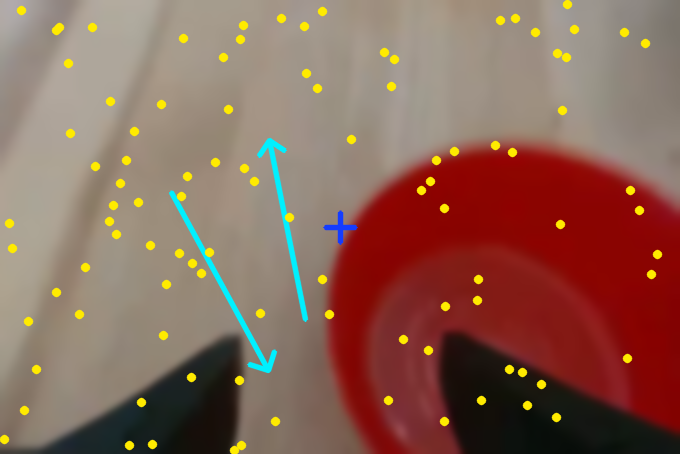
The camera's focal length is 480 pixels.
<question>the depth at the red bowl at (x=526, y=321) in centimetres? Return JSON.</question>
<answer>{"result_cm": 17.4}</answer>
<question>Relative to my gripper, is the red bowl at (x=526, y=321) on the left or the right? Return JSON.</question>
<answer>{"result": "right"}</answer>
